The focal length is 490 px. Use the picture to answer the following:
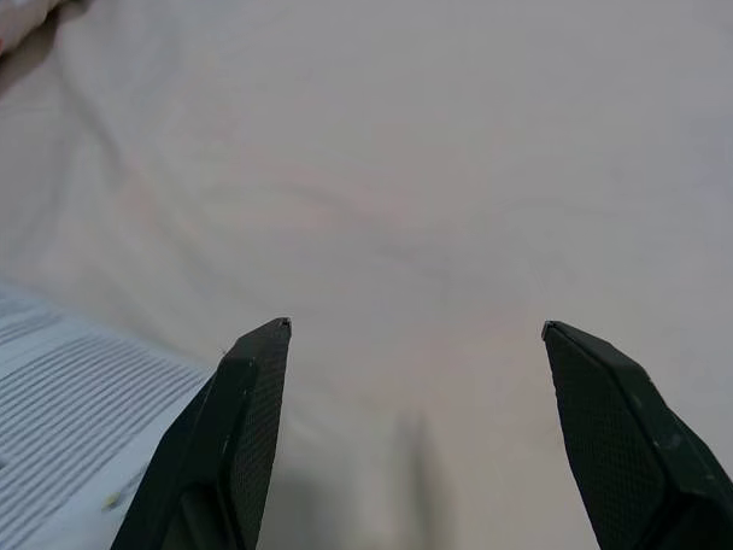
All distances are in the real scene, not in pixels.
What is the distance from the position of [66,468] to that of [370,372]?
0.123 metres

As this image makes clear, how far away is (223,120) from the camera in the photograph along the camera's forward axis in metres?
0.353

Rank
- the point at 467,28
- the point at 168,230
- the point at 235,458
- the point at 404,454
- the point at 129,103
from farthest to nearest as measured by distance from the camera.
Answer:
the point at 467,28 > the point at 129,103 > the point at 168,230 > the point at 404,454 > the point at 235,458

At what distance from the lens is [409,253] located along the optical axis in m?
0.276

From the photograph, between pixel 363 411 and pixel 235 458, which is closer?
pixel 235 458

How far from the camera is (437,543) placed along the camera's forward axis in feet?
0.623

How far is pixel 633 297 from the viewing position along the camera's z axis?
0.846ft

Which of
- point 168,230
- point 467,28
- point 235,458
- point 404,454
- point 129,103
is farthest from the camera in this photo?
point 467,28

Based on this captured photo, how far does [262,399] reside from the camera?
0.084m

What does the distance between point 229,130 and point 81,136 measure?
10.0cm

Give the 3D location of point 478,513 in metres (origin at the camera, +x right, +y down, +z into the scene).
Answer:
(0.044, 0.095, 0.196)

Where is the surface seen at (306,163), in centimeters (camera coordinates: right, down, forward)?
(-3.9, -7.3, 32.4)

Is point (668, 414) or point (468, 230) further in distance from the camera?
point (468, 230)

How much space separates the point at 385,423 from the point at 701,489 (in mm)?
163

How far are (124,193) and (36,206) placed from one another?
50mm

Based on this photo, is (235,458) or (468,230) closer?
(235,458)

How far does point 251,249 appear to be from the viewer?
271 millimetres

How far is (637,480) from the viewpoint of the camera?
0.072 m

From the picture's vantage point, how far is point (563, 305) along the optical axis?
0.254m

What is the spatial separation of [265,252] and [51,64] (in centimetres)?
28.0

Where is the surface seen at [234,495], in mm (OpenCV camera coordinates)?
(-19, 31, 69)

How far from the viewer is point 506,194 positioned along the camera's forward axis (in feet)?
1.009

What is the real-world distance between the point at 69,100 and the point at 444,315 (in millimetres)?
320
